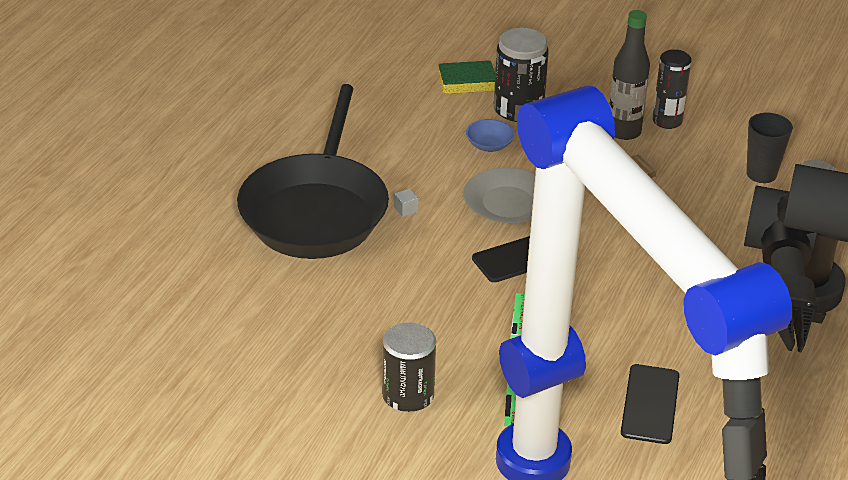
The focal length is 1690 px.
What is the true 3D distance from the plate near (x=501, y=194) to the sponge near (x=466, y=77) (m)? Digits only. 0.31
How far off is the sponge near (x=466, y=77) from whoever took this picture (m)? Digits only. 2.98
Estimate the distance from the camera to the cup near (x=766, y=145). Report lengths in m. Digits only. 2.75
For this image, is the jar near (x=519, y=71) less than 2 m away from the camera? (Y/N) N
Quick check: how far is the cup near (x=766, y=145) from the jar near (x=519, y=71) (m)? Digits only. 0.43
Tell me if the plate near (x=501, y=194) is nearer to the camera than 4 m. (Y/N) Y
